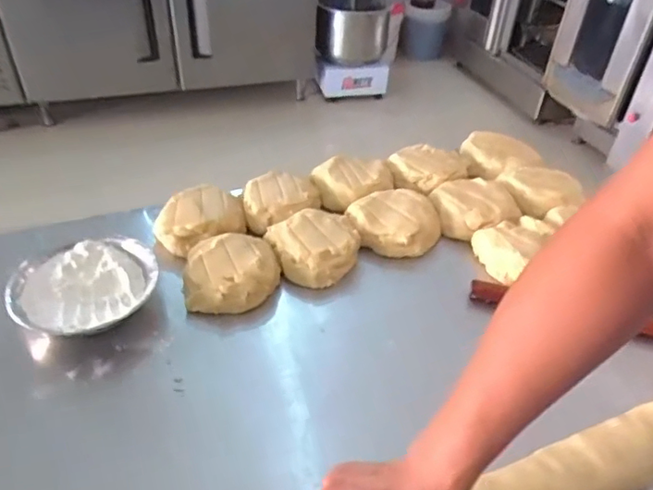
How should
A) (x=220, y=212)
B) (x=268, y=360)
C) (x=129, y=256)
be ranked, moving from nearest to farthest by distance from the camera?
(x=268, y=360) → (x=129, y=256) → (x=220, y=212)

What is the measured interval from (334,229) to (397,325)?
177 mm

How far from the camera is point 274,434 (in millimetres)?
602

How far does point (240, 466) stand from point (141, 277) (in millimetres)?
321

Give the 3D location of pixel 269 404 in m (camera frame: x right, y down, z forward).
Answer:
(-0.067, 0.189, 0.635)

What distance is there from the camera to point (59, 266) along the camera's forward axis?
74.6 centimetres

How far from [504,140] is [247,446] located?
780mm

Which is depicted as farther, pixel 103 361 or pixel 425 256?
pixel 425 256

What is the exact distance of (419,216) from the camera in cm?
84.0

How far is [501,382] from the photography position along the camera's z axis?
1.300ft

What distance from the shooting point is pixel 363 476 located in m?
0.44

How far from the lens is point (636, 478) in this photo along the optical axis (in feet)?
1.81

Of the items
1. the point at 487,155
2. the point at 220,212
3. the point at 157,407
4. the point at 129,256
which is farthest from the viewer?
the point at 487,155

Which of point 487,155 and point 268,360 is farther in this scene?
point 487,155

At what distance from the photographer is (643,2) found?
2122 millimetres

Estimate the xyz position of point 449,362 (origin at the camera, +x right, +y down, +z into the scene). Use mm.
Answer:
(159, 153, 701)

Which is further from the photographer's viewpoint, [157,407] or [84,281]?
[84,281]

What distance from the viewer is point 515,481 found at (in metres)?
0.52

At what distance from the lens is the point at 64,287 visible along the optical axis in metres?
0.72

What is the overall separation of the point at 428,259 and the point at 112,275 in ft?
1.55

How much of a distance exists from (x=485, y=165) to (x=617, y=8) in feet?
6.40

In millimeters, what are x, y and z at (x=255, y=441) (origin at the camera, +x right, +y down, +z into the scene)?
(-78, 218, 592)

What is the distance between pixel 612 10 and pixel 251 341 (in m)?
2.51
